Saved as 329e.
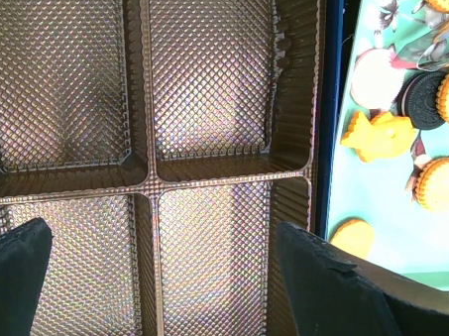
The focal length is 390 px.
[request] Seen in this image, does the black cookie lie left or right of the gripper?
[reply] right
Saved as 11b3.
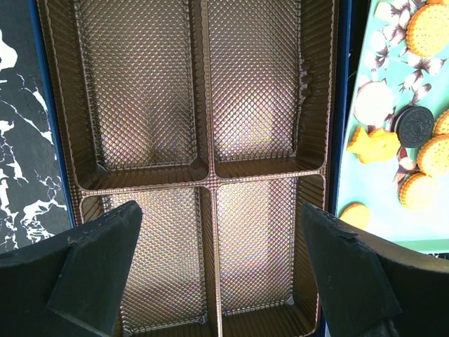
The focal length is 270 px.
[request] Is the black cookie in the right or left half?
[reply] right
